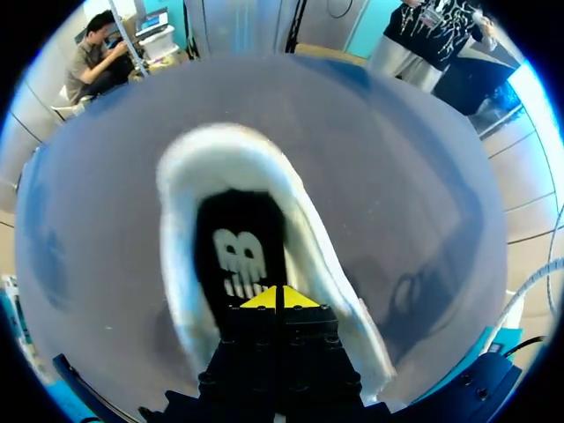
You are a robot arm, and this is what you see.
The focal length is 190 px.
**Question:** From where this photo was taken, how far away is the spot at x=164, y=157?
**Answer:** 17.0cm.

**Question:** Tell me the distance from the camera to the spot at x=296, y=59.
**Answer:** 23.3cm.

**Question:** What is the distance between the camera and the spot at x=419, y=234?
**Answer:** 18.9cm.

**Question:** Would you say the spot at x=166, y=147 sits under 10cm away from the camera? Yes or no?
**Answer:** No.

